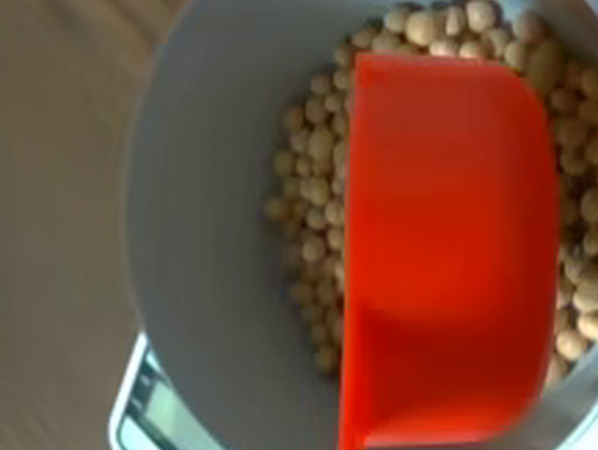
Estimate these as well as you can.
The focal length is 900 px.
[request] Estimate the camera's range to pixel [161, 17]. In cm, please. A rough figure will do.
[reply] 31 cm.
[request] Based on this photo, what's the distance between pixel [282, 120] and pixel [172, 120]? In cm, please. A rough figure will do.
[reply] 3 cm.
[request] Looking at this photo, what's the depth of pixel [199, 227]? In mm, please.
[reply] 219 mm.
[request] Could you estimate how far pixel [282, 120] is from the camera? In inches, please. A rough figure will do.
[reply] 9 in.
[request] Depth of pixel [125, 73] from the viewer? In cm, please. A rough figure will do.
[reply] 32 cm.
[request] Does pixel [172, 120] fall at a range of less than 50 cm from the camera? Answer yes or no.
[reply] Yes.
